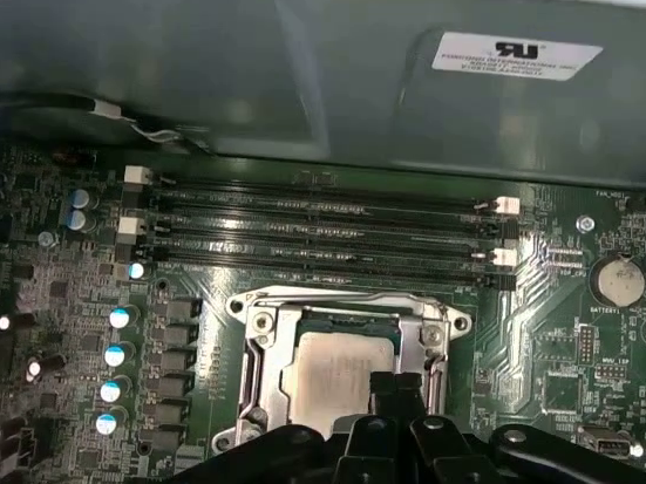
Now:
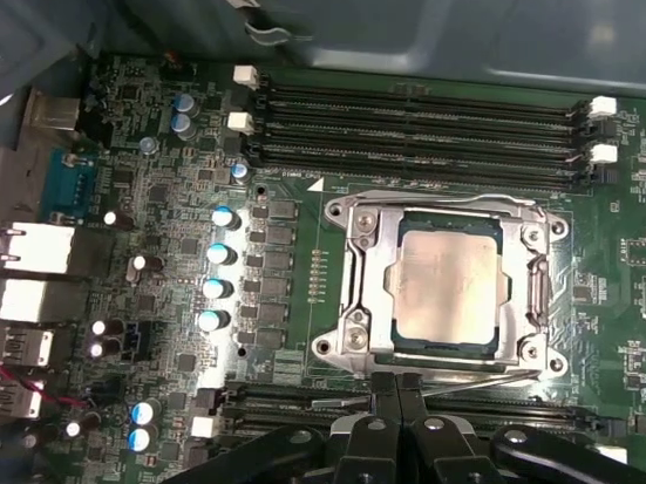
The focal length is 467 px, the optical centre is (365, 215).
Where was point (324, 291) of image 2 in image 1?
[224, 387]
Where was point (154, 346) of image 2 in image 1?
[56, 444]
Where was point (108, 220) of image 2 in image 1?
[2, 325]
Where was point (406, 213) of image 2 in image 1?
[304, 313]
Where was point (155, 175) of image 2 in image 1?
[55, 269]
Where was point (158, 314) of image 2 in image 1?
[61, 412]
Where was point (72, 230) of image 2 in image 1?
out of view
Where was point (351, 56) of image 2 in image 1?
[253, 144]
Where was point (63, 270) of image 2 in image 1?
out of view
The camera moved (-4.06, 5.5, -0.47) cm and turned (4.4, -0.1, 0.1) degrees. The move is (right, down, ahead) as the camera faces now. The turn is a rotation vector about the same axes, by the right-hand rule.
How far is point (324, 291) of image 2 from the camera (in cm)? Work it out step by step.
Match in image 1: (224, 387)
Lens distortion: small
Without the rotation = (224, 387) rotated by (-4.4, 0.1, -0.1) degrees = (221, 429)
Parallax in y = 429 − 291 = 138 px
Pixels from centre = 429 − 215 = 214 px
Depth = (focal length × move down − pixels from centre × move ahead) ÷ parallax = (467 × 5.5 − 214 × (-0.47)) ÷ 138 = (2568.5 − (-100.58)) ÷ 138 = 2669.08 ÷ 138 = 19.3 cm
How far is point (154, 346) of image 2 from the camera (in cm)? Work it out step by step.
Match in image 1: (56, 444)
Lens distortion: small
Without the rotation = (56, 444) rotated by (-4.4, 0.1, -0.1) degrees = (45, 491)
Parallax in y = 491 − 346 = 145 px
Pixels from centre = 491 − 215 = 276 px
Depth = (focal length × move down − pixels from centre × move ahead) ÷ parallax = (467 × 5.5 − 276 × (-0.47)) ÷ 145 = (2568.5 − (-129.72)) ÷ 145 = 2698.22 ÷ 145 = 18.6 cm
